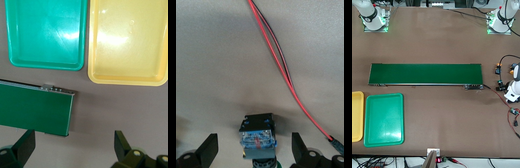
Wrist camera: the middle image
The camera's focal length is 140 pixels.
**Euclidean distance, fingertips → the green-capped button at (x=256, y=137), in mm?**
27

